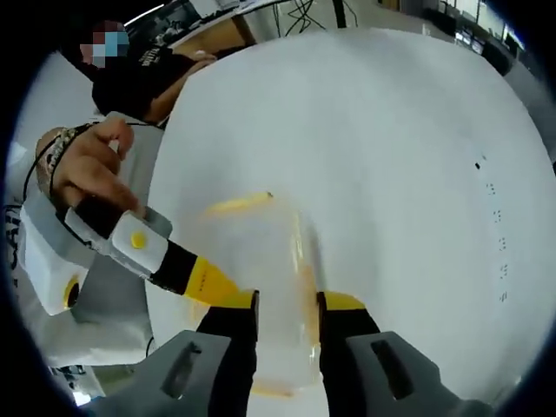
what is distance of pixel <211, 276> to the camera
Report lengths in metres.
0.103 metres
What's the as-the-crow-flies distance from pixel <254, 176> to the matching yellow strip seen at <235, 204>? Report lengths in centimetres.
4.4 centimetres
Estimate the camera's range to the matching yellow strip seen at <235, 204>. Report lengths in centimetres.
23.5 centimetres
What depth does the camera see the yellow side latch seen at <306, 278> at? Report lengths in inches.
7.5 inches
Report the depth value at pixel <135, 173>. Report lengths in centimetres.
29.6 centimetres
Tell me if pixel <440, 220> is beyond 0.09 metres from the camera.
Yes
